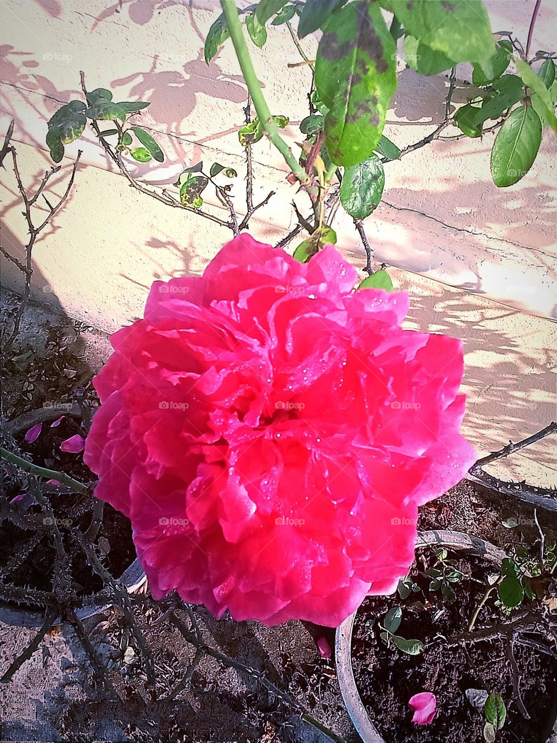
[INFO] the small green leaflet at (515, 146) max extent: 1.3 inches
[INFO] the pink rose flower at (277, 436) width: 4.3 inches
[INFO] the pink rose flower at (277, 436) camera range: 7.5 inches
